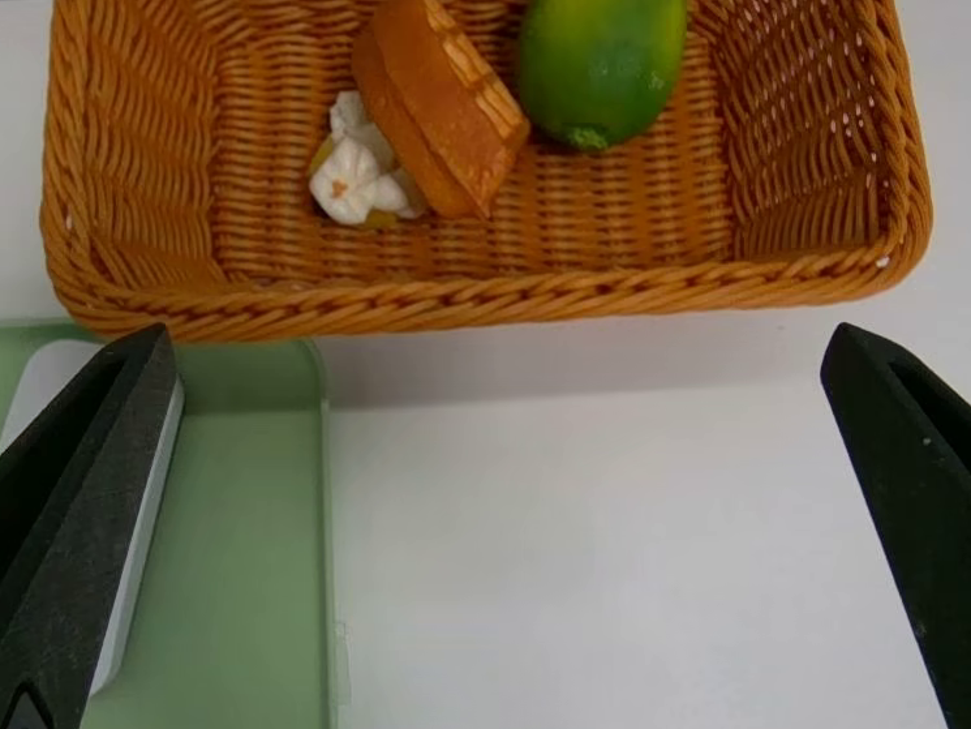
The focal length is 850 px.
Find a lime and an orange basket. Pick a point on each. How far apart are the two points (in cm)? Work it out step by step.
Lime: pixel (604, 33), depth: about 30.9 cm
Orange basket: pixel (755, 209), depth: about 34.7 cm
Offset in the image plane: about 9.0 cm
Depth offset = 34.7 - 30.9 = 3.8 cm
Straight-line distance = sqrt(offset in the image plane^2 + depth offset^2) = sqrt(9.0^2 + 3.8^2) = 9.8 cm
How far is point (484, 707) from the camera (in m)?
0.324
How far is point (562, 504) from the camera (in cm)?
34.4
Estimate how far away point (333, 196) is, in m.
0.327
